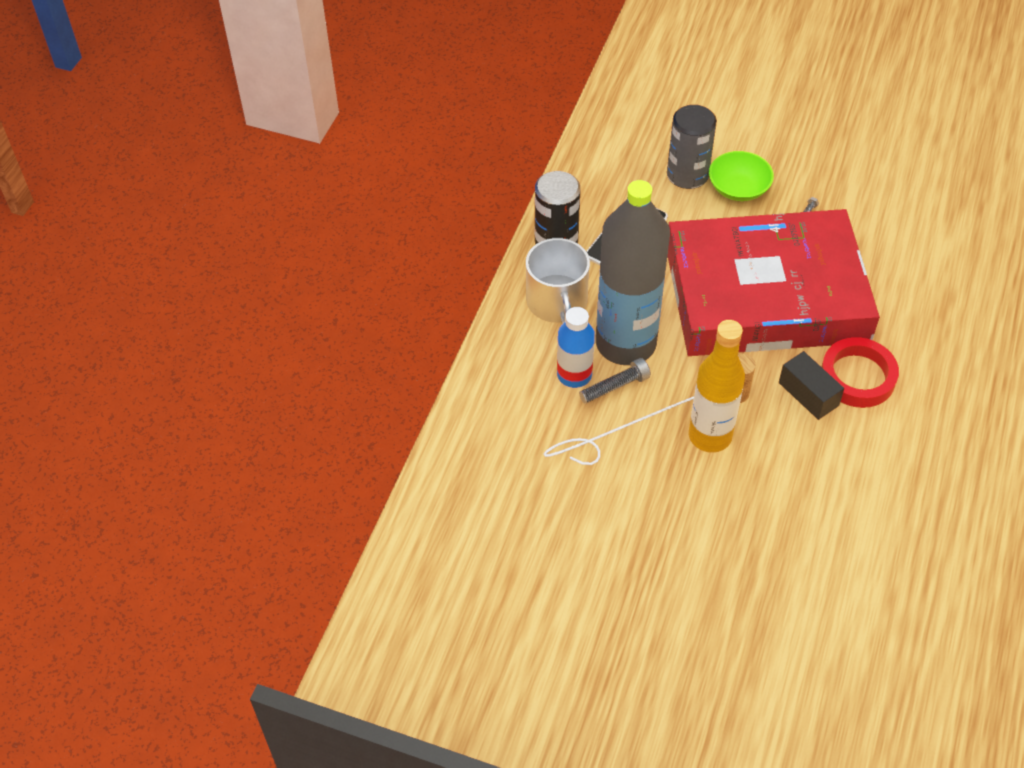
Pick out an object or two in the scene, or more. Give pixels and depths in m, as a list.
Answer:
- block [811, 385]: 1.917 m

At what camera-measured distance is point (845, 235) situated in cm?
205.5

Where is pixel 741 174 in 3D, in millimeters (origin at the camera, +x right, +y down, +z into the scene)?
(358, -327, 2205)

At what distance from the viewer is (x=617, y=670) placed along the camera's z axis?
1.72 metres

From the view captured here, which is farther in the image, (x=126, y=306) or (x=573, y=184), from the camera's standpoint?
(x=126, y=306)

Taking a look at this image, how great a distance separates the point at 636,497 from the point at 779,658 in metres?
0.28

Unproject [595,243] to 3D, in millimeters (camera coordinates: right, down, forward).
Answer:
(125, -211, 2119)

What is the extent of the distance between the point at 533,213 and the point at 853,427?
23.21 inches

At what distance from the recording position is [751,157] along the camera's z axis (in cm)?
219.6

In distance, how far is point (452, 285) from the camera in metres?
3.25

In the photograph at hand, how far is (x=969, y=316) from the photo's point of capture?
204.0 centimetres

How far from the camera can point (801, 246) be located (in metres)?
2.04

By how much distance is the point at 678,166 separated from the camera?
7.080 feet

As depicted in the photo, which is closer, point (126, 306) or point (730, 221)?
point (730, 221)

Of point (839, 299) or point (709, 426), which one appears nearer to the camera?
point (709, 426)

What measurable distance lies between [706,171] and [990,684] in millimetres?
878

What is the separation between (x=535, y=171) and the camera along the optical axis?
11.358 ft

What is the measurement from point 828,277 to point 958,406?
254mm
